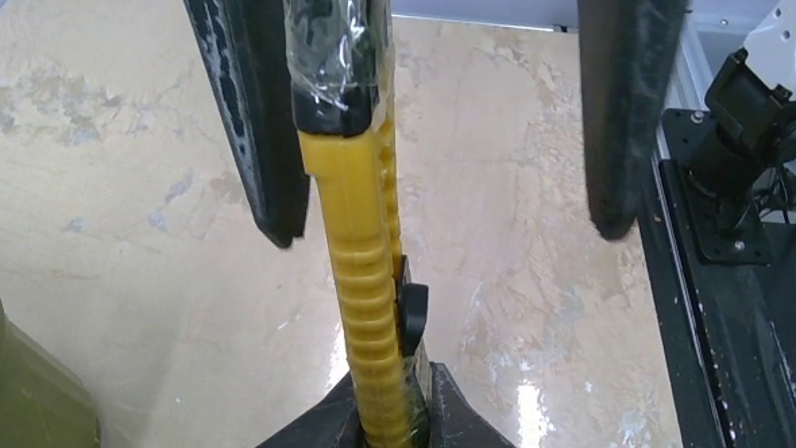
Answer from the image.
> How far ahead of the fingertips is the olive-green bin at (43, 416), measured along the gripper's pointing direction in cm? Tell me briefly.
Estimated 6.2 cm.
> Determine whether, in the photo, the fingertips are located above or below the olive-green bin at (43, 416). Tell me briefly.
In the photo, the fingertips are above the olive-green bin at (43, 416).
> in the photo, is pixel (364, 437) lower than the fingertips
Yes.
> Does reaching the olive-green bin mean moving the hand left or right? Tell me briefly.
Left.
